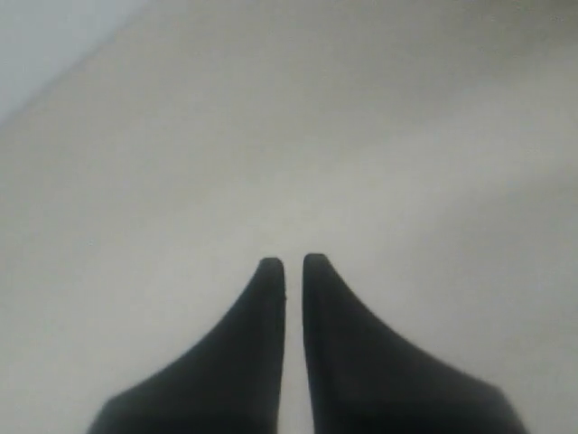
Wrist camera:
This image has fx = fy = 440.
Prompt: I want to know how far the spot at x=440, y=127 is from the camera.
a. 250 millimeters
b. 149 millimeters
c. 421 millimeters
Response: a

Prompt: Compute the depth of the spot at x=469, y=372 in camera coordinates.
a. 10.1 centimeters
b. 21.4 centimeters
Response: b

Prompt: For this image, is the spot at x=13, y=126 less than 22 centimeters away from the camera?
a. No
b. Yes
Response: a

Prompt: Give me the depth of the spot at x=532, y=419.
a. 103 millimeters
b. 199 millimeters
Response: b

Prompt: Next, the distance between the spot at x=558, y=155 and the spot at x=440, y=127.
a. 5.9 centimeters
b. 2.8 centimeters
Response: a

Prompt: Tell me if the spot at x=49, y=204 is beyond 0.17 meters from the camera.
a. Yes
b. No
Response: a

